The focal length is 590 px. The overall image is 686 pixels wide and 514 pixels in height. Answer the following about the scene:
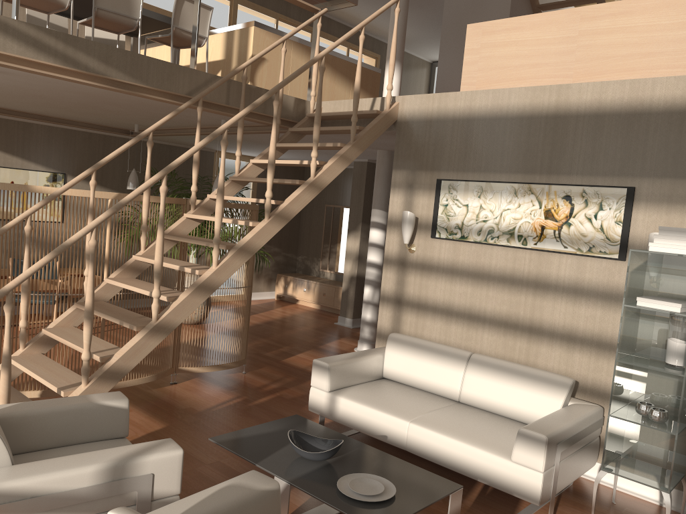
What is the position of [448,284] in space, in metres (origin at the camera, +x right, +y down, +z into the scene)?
(0.86, 0.23, 4.84)

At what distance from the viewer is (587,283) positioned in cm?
410

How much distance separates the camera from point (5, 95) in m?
5.80

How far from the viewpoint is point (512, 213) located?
4.45 m

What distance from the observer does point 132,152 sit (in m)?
8.23

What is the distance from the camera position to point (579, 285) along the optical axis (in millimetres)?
4138

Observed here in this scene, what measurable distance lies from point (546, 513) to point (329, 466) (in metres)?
1.37

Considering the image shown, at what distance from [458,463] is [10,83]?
15.4ft

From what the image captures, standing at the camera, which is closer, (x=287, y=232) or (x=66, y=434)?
(x=66, y=434)

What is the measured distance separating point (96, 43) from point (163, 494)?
3.22 metres

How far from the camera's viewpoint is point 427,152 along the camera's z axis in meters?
4.98

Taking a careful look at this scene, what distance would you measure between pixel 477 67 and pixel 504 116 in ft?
2.04

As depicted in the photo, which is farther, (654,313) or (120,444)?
(654,313)

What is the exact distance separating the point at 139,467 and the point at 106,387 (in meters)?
1.15

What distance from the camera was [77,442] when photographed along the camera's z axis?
2.97 meters

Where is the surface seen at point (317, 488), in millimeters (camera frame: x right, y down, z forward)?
(-127, 1138, 2921)

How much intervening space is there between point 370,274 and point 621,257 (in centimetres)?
344

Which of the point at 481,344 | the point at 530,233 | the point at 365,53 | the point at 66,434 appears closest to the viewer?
the point at 66,434

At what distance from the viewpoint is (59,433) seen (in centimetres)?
291

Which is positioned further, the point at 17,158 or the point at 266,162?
the point at 17,158

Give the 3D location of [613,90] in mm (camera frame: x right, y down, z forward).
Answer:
(1818, -1117, 3985)

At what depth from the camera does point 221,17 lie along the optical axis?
8.99 metres

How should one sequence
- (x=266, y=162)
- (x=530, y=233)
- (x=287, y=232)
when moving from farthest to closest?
(x=287, y=232), (x=266, y=162), (x=530, y=233)
